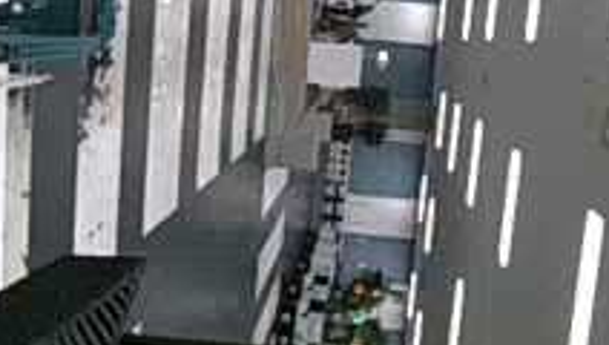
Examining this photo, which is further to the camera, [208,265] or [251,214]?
[251,214]

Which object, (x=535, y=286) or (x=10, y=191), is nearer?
(x=10, y=191)

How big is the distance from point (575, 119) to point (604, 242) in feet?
3.664

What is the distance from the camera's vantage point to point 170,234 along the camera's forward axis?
379.1cm

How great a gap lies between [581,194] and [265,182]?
3.530m

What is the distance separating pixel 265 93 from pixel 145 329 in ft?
10.661

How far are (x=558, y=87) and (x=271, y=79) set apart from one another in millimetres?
2964

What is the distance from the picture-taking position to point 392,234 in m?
13.846

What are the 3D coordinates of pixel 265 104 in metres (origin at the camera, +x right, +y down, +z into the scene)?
(-0.378, -0.699, 6.386)

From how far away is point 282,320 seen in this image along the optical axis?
31.236ft

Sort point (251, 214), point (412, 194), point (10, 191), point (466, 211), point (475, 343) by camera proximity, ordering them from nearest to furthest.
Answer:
point (10, 191)
point (251, 214)
point (475, 343)
point (466, 211)
point (412, 194)

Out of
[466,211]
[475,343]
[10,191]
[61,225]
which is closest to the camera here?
[10,191]

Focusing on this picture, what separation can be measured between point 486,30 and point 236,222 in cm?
481.6

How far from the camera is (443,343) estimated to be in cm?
971.9

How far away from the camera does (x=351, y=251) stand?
14.072 m

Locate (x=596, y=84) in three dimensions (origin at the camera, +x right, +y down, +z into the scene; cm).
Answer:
(209.7, -62.4, 425.3)

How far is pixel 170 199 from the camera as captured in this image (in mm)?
3704

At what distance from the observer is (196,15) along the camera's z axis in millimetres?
3718

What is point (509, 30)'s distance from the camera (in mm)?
7009

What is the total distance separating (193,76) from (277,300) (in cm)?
592.6

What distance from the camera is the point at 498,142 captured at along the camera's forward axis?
23.973 feet

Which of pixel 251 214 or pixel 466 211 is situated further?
pixel 466 211

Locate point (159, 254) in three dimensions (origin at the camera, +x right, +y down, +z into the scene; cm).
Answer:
(-78.7, 44.1, 360.3)
